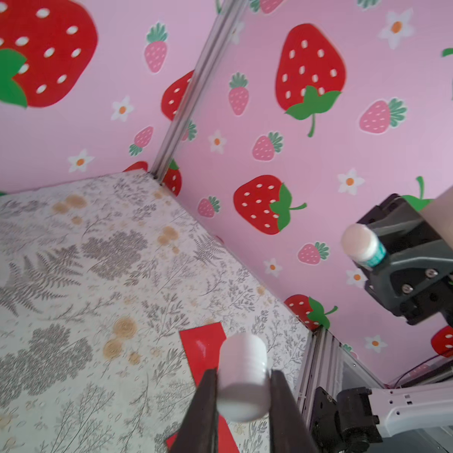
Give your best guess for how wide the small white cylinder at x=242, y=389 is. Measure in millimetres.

17 mm

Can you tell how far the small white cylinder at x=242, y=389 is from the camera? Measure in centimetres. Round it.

8 cm

